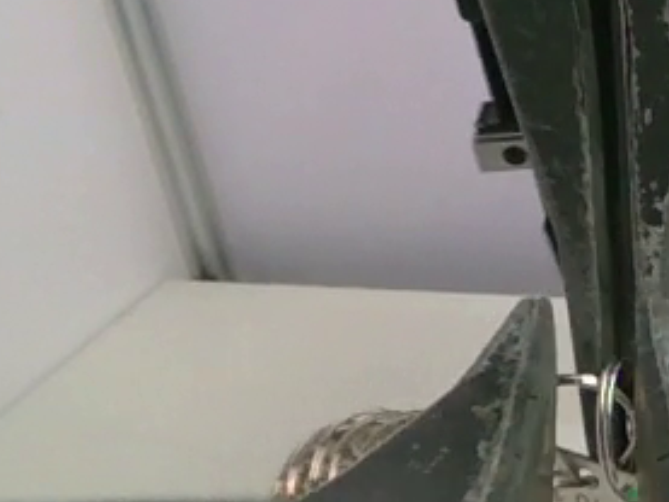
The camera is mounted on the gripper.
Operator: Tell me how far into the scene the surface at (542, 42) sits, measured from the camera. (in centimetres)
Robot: approx. 18.0 centimetres
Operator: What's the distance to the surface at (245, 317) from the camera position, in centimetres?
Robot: approx. 94.9 centimetres
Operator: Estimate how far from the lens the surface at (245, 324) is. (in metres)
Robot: approx. 0.937 metres
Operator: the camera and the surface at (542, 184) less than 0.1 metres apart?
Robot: no
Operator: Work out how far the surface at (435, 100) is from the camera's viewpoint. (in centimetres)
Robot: approx. 88.8 centimetres
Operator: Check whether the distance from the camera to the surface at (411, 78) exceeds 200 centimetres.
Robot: no
